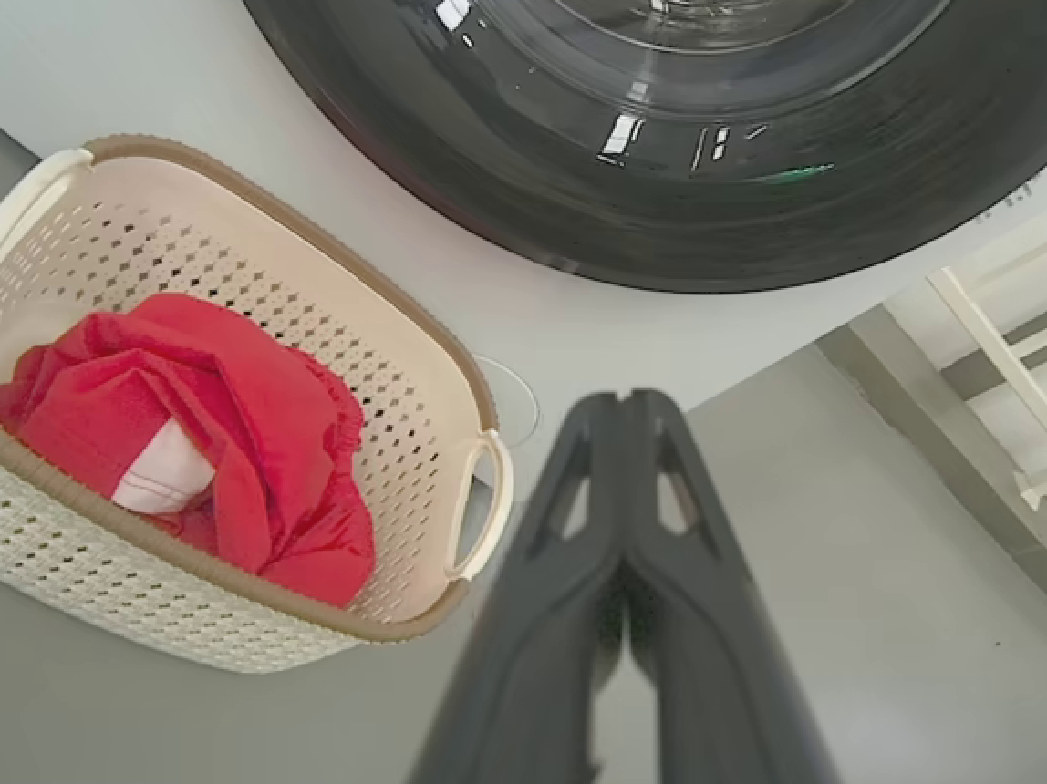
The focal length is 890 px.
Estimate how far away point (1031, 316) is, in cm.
192.3
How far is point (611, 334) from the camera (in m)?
0.642
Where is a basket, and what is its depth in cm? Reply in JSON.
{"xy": [134, 221], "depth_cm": 54.1}
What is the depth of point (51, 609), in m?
0.480
